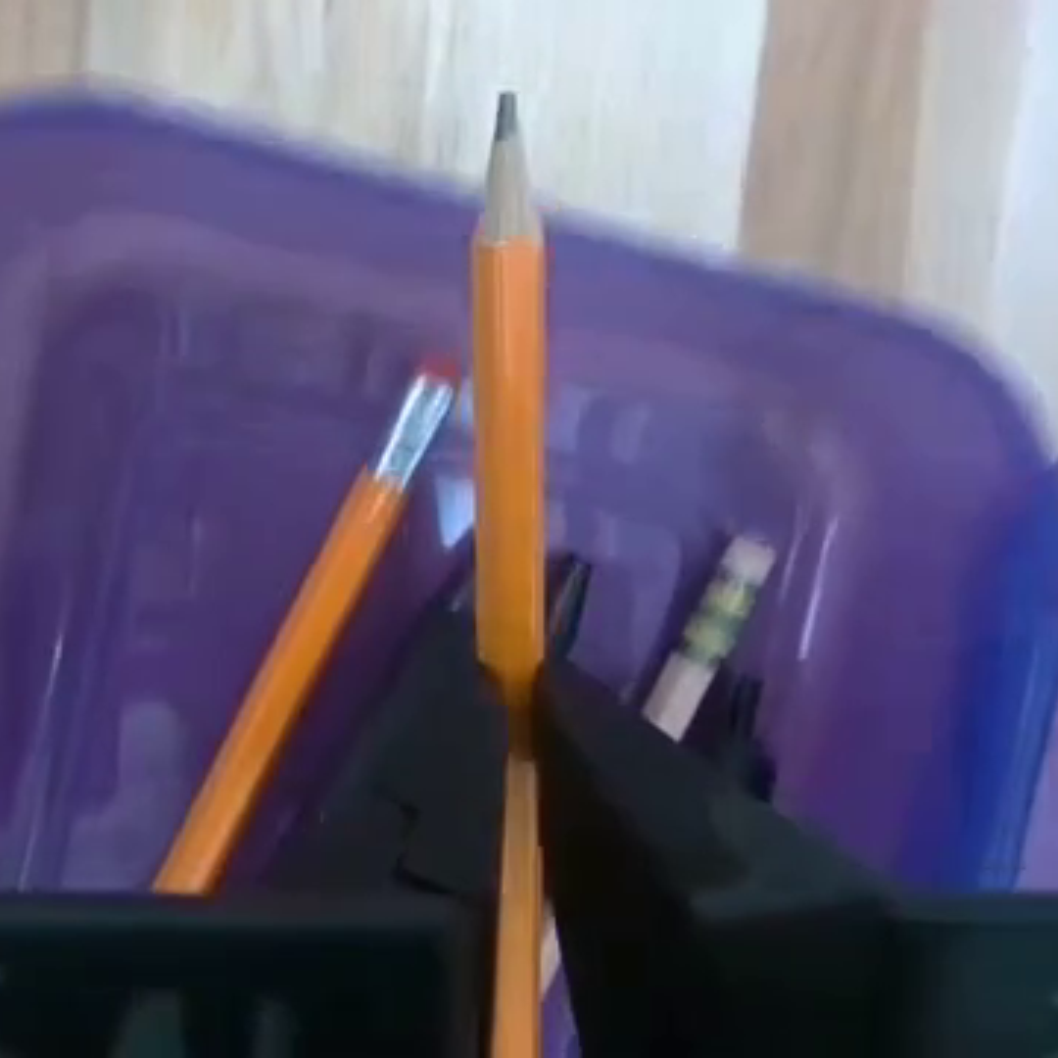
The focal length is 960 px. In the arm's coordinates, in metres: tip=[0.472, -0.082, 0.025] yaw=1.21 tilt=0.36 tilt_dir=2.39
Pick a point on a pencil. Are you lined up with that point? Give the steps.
Pencil: pixel (371, 504)
Spot straight below the gripper: (457, 654)
Error right in the picture ≈ -0.014 m
Error up in the picture ≈ 0.023 m
Picture right, in the arm's axes = (cos(yaw), sin(yaw)) = (cos(1.21), sin(1.21)) = (0.353, 0.936)
Picture up, in the arm's axes = (-sin(yaw), cos(yaw)) = (-0.936, 0.353)
Move = error right × picture right + error up × picture up = -0.014 × (0.353, 0.936) + 0.023 × (-0.936, 0.353) = (-0.026, -0.005) m
Goal = tip + move = (0.472, -0.082) + (-0.026, -0.005) = (0.446, -0.087) m
Distance to move = √((-0.026)² + (-0.005)²) = 0.026 m
Lined up (within 0.02 m)? 0.026 ≥ 0.02, so no
